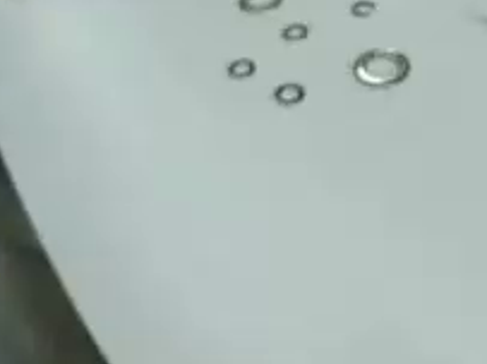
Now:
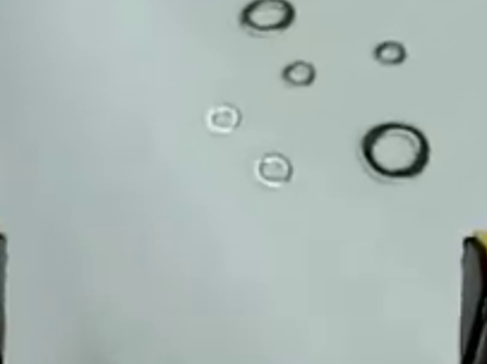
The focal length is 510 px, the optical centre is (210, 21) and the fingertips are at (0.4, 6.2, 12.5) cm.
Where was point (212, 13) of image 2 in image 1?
[211, 6]
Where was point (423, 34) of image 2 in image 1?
out of view
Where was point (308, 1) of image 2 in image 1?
out of view
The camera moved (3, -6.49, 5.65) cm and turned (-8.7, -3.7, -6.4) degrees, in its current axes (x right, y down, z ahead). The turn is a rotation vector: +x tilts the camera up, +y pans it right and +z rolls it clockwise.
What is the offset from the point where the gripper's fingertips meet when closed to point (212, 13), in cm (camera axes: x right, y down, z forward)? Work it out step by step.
In image 1: (211, 6)
Lens distortion: small
Corrected for the turn = (211, 6) rotated by (8.7, 3.7, 6.4) degrees = (250, -70)
Disparity in y = -70 - 13 = -83 px
Pixels from centre = -70 - 21 = -91 px
Depth = (focal length * move down - pixels from centre * move ahead) / disparity = (510 * (-6.49) - (-91) * 5.65) / (-83) = (-3309.9 - (-514.15)) / (-83) = -2795.75 / (-83) = 33.7 cm
Right of the camera = (x - centre x) * depth / focal length = (212 - 210) * 33.7 / 510 = 0.1 cm
Down from the camera = (y - centre y) * depth / focal length = (13 - 21) * 33.7 / 510 = -0.5 cm
From the fingertips = (right, down, depth) - fingertips = (0.1, -0.5, 33.7) - (0.4, 6.2, 12.5) = (-0.3, -6.7, 21.2) cm
Would the fingertips close on that exact spot? no
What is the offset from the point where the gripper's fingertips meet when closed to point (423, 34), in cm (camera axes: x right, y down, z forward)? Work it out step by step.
In image 1: out of view, so can't triangulate
Estimated depth ≈ 28.8 cm
Right of the camera ≈ 12.8 cm
Down from the camera ≈ 0.8 cm
From the fingertips = (right, down, depth) - fingertips = (12.8, 0.8, 28.8) - (0.4, 6.2, 12.5) = (12.4, -5.4, 16.3) cm
Would the fingertips close on that exact spot? no
